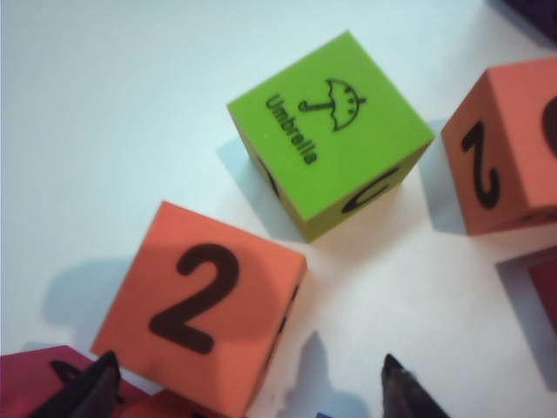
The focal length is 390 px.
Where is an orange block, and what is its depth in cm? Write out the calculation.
Pixel: (194, 321)
Opposite edges: (165, 387), (241, 231)
Size in the image = sqrt((241 - 165)**2 + (387 - 231)**2) = 174 px
Actual size ~ 4.9 cm
Depth = focal length * actual size / size in the image = 390 * 4.9 / 174 = 11.0 cm
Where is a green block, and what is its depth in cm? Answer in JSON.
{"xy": [329, 131], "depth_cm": 13.1}
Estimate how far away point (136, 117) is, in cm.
19.1
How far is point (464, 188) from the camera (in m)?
0.164
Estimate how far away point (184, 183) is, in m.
0.182
